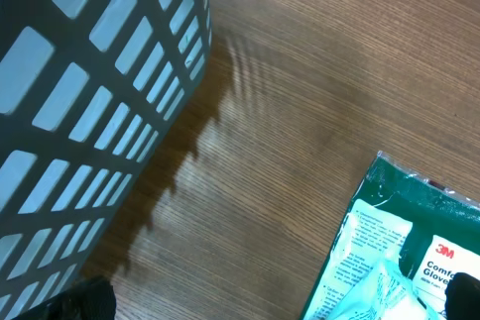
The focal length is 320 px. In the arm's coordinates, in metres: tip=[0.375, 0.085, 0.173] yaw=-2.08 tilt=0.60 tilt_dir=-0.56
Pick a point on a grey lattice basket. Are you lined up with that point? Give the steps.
Grey lattice basket: pixel (84, 68)
Spot straight below the gripper: (273, 247)
Gap right in the picture ≈ -0.074 m
Gap up in the picture ≈ 0.077 m
Picture right, in the arm's axes = (cos(yaw), sin(yaw)) = (cos(-2.08), sin(-2.08)) = (-0.487, -0.873)
Picture up, in the arm's axes = (-sin(yaw), cos(yaw)) = (0.873, -0.487)
Move = gap right · picture right + gap up · picture up = -0.074 · (-0.487, -0.873) + 0.077 · (0.873, -0.487) = (0.103, 0.027) m
New position = tip + move = (0.375, 0.085) + (0.103, 0.027) = (0.478, 0.112) m
Length of the move = √(0.103² + 0.027²) = 0.106 m
Lined up (within 0.02 m)? 0.106 ≥ 0.02, so no
